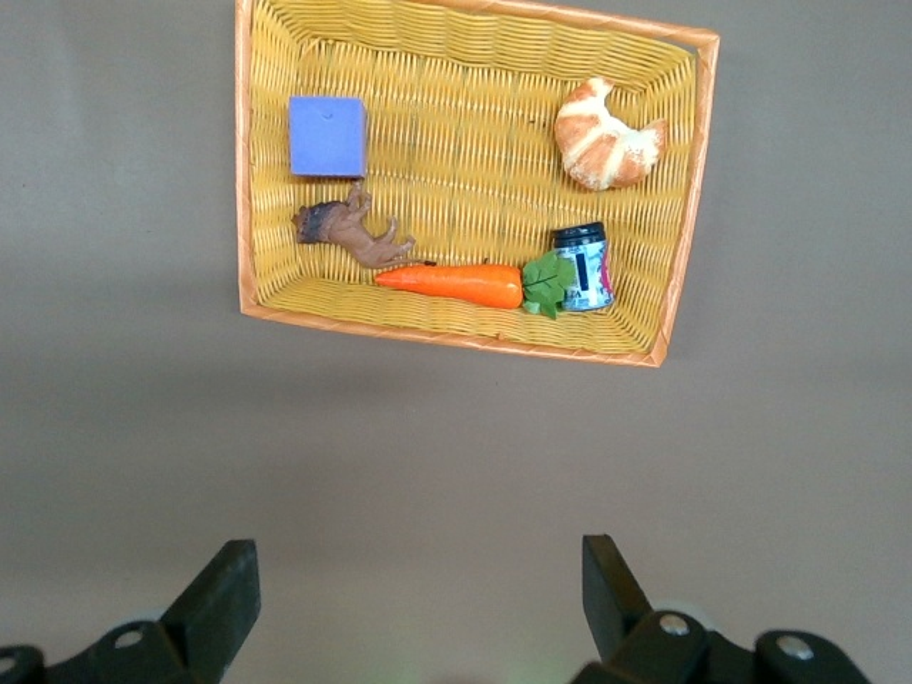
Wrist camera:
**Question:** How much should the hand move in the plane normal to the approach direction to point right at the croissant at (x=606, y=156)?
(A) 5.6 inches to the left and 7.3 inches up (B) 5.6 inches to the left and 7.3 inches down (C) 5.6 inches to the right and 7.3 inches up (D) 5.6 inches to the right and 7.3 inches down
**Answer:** C

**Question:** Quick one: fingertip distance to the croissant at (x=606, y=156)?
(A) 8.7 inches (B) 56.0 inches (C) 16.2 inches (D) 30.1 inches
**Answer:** C

